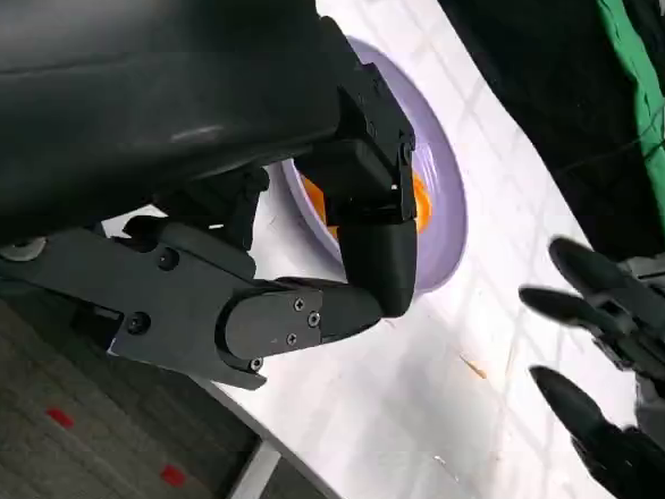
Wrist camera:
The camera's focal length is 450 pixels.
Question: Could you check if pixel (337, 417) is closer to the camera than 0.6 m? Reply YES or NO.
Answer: YES.

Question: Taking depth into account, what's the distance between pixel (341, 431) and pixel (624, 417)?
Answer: About 54.2 cm.

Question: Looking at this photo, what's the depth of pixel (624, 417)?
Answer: About 60.6 cm.

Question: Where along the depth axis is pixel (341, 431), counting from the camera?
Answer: About 27.1 cm.

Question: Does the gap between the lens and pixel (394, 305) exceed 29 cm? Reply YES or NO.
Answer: NO.

